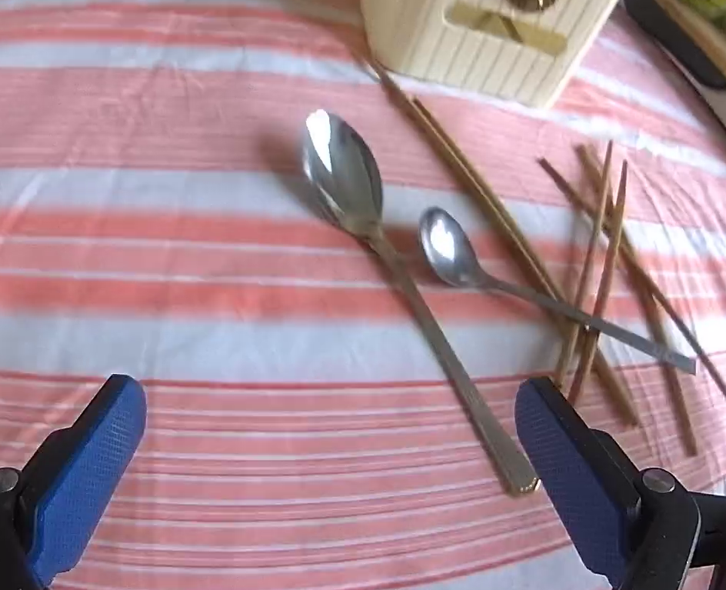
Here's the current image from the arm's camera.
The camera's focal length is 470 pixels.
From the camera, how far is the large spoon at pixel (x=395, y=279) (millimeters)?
220 mm

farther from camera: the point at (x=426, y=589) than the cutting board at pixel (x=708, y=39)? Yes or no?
no

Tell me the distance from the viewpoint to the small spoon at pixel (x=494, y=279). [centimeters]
23.6 cm

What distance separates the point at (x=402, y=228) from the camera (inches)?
9.3 in

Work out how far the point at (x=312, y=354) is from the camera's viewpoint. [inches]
7.5 in

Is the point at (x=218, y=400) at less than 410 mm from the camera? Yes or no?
yes

